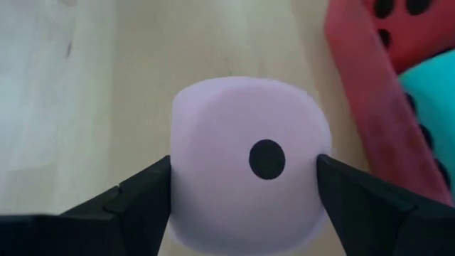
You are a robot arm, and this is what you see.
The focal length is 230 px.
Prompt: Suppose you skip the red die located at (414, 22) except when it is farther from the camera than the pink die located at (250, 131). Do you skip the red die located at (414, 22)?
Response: no

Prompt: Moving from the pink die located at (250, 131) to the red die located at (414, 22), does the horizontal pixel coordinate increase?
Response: yes

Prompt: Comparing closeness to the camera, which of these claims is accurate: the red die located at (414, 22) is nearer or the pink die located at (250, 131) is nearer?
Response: the pink die is nearer

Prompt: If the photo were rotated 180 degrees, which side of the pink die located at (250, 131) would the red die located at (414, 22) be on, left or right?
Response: left

